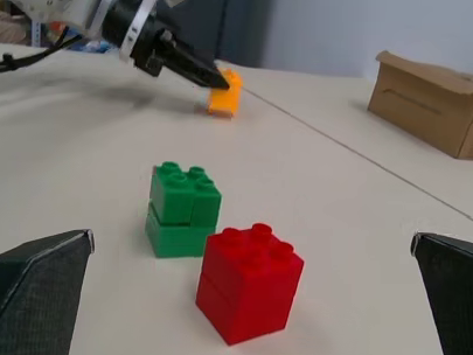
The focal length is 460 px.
1. Which of the red cube at (250, 275) or the small green studded plastic cube at (186, 199) would a wiper moving upward from the image's bottom border reach sooner?
the red cube
2. Moving your eyes upward from the bottom of the picture, which do you hit first: the red cube at (250, 275) or the small green studded plastic cube at (186, 199)?
the red cube
